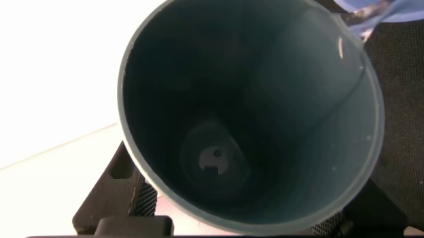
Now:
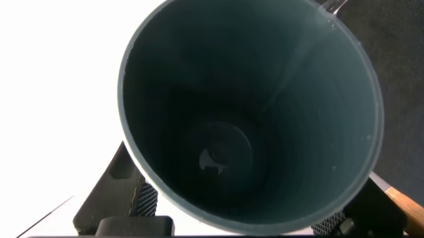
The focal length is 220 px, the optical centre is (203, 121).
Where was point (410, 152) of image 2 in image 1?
out of view
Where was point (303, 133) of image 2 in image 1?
on the gripper
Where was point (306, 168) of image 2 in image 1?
on the gripper
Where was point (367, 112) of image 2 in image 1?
on the gripper
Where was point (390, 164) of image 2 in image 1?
out of view
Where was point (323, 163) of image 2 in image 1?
on the gripper
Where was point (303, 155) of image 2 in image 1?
on the gripper
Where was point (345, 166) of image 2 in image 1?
on the gripper
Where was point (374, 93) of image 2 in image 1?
on the gripper
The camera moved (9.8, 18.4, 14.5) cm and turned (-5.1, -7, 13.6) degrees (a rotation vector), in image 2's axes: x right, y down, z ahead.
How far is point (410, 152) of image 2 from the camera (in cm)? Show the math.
Match in image 1: out of view, so can't triangulate
Depth ≈ 28.4 cm
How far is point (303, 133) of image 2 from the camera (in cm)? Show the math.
Match in image 1: it moves with the camera, so can't triangulate
Depth ≈ 9.7 cm
